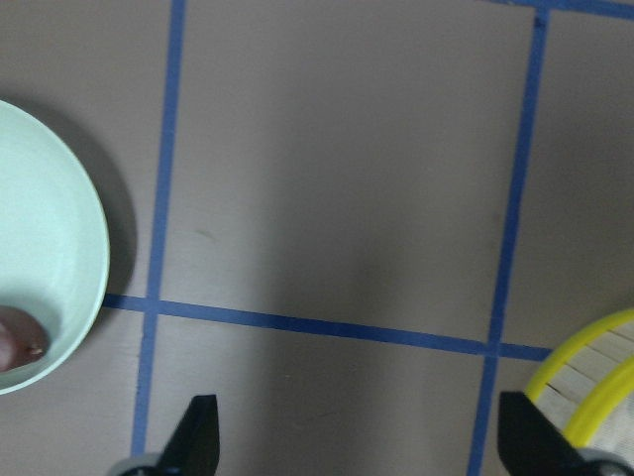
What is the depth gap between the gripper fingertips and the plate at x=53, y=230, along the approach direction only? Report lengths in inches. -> 6.4 inches
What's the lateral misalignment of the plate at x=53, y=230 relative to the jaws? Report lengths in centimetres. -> left 19.7 centimetres
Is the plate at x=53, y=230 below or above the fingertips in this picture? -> above
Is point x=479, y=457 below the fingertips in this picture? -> yes
